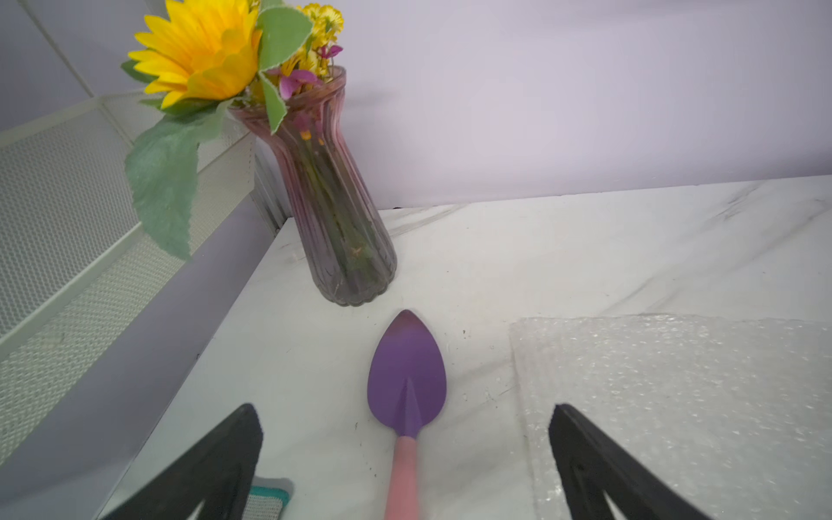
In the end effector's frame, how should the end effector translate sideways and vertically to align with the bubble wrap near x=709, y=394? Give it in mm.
229 millimetres to the right, 102 millimetres down.
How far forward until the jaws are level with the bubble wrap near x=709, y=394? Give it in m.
About 0.092 metres.
